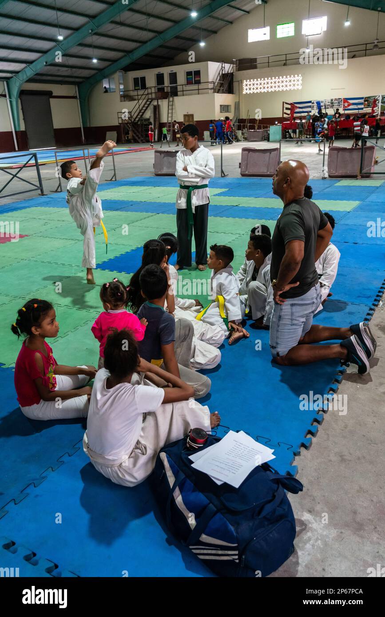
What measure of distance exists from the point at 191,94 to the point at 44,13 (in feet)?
44.8

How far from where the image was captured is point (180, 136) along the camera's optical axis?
21.4 feet

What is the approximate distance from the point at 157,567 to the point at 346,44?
36563mm

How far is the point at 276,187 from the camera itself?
3686 mm

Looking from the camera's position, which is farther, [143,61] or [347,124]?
[143,61]

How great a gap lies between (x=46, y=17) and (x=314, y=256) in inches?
1085

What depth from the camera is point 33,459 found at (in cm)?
313

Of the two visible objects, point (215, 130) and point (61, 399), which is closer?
point (61, 399)

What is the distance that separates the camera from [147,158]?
23.4 m

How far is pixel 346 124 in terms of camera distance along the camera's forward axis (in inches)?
1108

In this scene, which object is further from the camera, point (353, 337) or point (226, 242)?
point (226, 242)

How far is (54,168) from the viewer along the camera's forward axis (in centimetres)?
2103

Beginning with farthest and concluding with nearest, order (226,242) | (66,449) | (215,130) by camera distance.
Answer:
(215,130), (226,242), (66,449)

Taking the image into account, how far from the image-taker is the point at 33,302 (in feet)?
10.6

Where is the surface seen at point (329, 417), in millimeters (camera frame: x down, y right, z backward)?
(887, 1118, -3469)

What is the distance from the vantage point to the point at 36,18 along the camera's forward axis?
23.9 metres

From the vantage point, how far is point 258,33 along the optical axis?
33.3 metres

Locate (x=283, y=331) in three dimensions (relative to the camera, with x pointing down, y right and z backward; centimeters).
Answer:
(22, 86, -399)

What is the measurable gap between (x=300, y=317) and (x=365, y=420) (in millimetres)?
1056

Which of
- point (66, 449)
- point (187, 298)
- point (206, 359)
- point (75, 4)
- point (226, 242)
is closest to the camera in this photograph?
point (66, 449)

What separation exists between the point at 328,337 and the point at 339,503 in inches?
77.9

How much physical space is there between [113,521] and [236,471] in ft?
2.73
